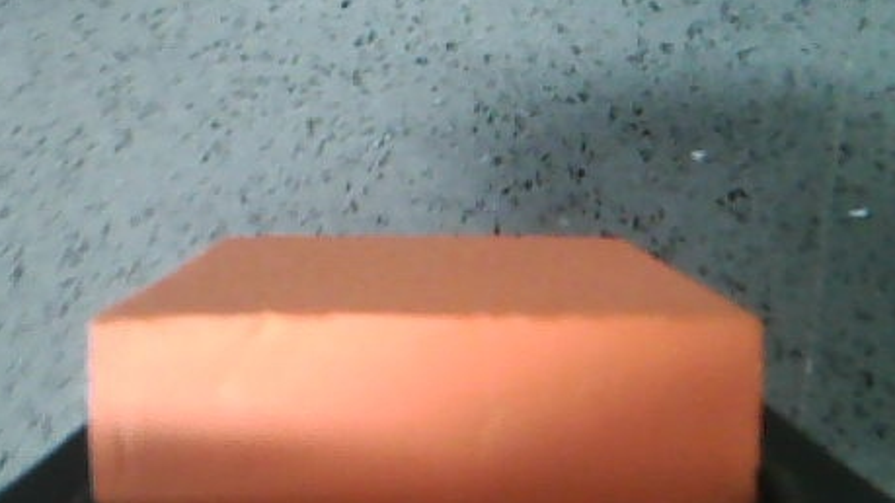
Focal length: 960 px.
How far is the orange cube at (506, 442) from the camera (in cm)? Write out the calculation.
Real size ≈ 5.7 cm
Endpoints: (90, 442), (757, 442)
Size in pixels = 757 - 90 = 667 px
Distance from the camera = focal length × real size / size in pixels = 960 × 5.7 / 667 = 8.2 cm
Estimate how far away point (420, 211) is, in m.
0.21
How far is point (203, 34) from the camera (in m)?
0.23
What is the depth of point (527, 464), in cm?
8.2
